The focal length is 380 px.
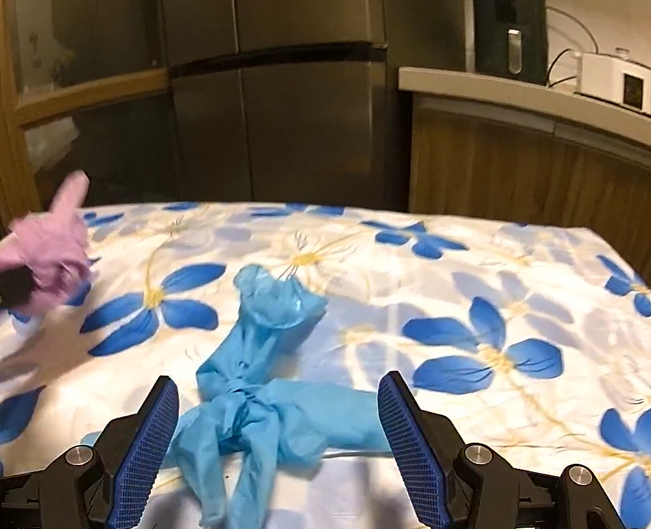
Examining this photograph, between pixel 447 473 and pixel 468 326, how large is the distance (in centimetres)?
15.7

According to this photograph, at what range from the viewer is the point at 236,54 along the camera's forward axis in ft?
2.71

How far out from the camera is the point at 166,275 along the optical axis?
264 millimetres

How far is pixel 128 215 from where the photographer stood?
15.33 inches

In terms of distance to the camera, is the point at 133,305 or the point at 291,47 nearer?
the point at 133,305

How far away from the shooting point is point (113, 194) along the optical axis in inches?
43.79

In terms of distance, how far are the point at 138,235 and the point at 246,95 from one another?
0.67 m

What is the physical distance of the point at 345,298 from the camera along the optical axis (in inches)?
9.42

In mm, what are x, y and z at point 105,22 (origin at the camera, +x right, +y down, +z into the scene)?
(-668, -801, 873)

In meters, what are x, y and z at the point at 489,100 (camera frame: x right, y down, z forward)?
(0.338, -0.329, 0.661)

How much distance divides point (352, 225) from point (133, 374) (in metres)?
0.23

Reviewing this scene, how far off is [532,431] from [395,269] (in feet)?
0.51

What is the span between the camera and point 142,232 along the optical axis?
1.113ft

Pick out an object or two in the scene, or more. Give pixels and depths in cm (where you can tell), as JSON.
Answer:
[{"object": "wooden counter", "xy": [594, 141]}, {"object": "knotted blue glove", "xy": [265, 384], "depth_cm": 16.3}]

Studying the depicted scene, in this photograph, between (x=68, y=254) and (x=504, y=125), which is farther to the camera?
(x=504, y=125)

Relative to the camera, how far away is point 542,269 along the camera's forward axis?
0.31 meters

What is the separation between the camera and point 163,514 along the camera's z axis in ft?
0.36

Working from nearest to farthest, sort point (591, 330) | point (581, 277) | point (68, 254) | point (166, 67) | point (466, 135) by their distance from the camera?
point (68, 254) < point (591, 330) < point (581, 277) < point (466, 135) < point (166, 67)
